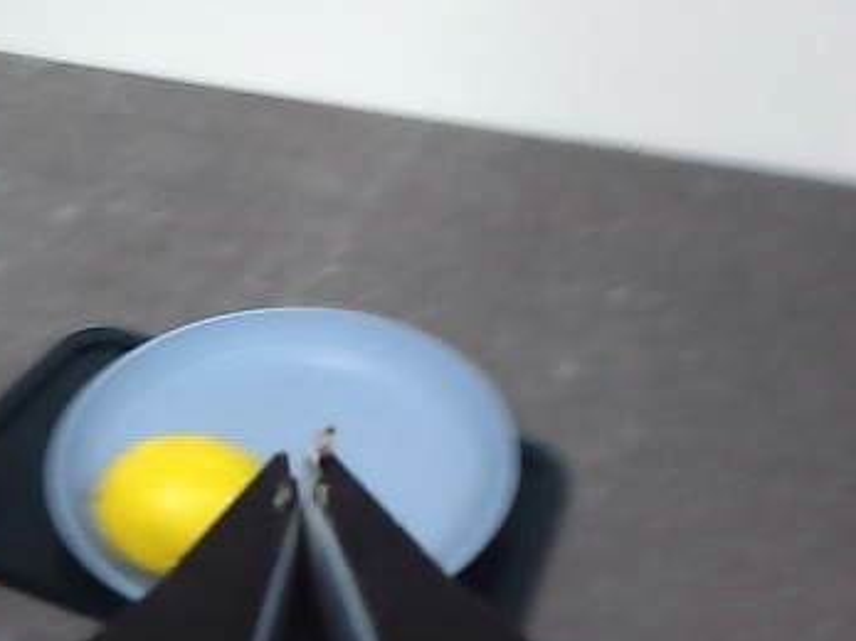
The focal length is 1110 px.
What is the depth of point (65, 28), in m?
0.897
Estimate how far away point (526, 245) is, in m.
0.676
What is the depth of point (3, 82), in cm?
87.4
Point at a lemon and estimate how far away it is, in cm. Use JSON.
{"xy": [166, 486], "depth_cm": 42.2}
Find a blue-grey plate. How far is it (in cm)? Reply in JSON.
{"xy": [260, 380], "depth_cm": 53.9}
